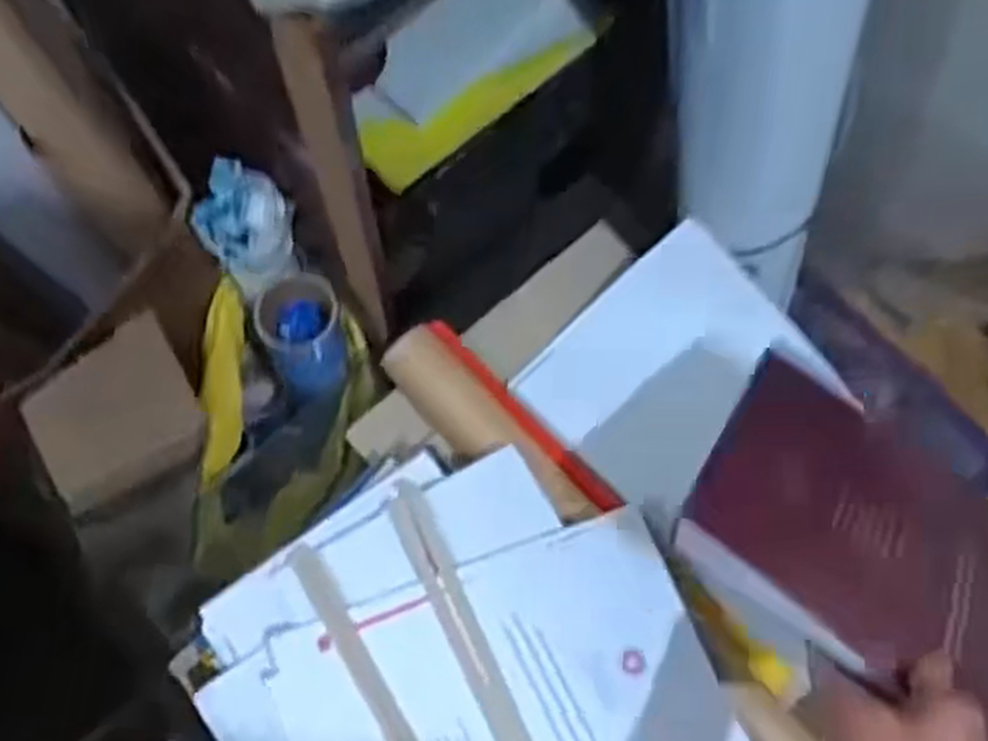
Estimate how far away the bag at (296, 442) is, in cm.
90.3
